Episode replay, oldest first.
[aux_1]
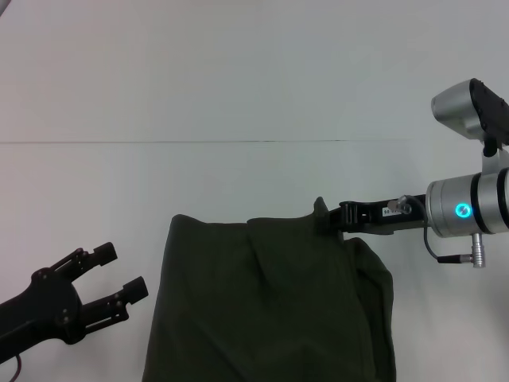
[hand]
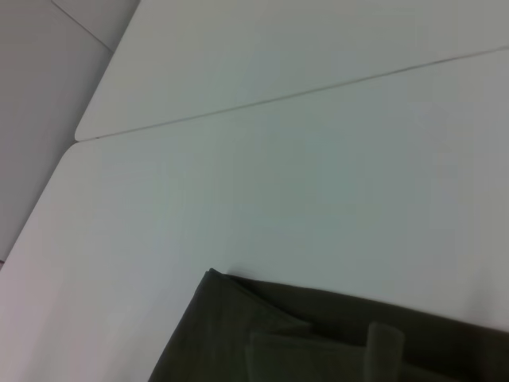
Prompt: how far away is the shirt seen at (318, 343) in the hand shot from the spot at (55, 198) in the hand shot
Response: 52 cm

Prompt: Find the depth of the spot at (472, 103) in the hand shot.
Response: 32 cm

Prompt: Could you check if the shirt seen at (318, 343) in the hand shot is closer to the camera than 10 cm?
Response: No

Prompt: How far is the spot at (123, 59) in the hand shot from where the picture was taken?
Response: 80 cm

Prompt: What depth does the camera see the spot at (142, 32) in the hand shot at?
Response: 81 cm

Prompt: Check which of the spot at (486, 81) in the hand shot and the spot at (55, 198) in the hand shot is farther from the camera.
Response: The spot at (55, 198) in the hand shot

